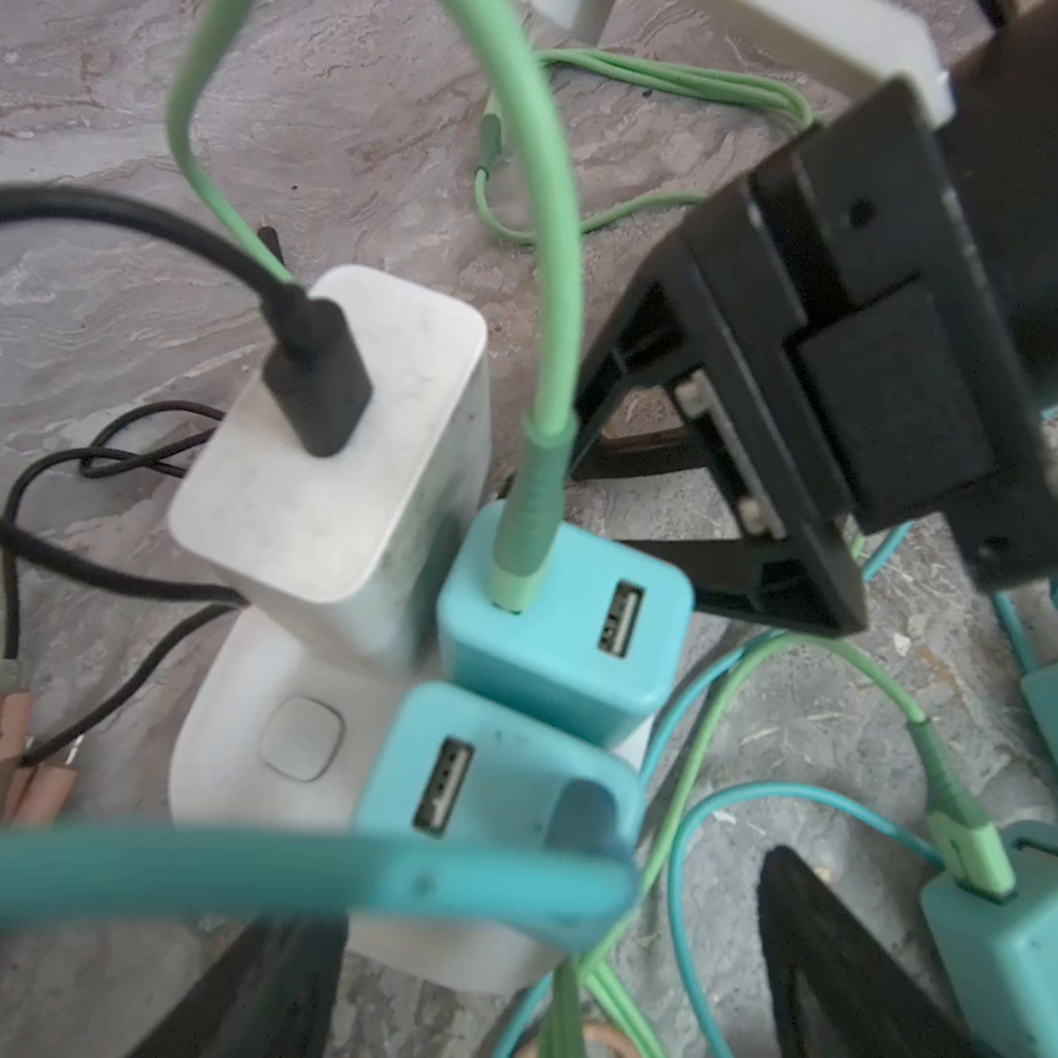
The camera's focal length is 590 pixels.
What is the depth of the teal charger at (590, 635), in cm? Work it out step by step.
Actual size ≈ 3.7 cm
Edges: (448, 575), (675, 672)
Size in pixels = √((675 − 448)² + (672 − 575)²) = 247 px
Distance = focal length × actual size ÷ size in pixels = 590 × 3.7 ÷ 247 = 8.8 cm
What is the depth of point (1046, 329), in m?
0.09
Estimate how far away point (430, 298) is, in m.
0.10
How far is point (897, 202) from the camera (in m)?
0.07
